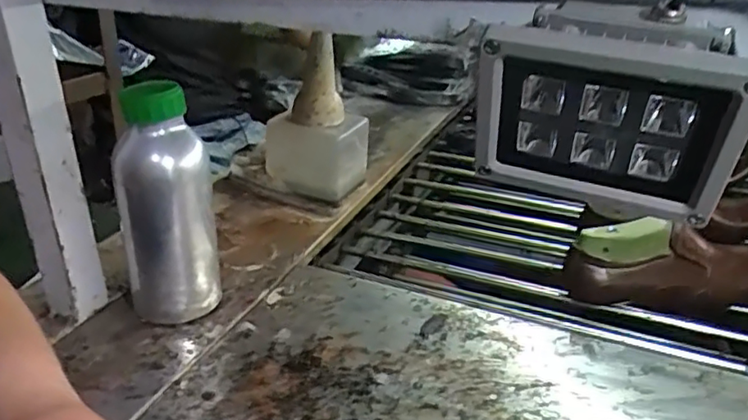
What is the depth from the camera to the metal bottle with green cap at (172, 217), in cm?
57.8
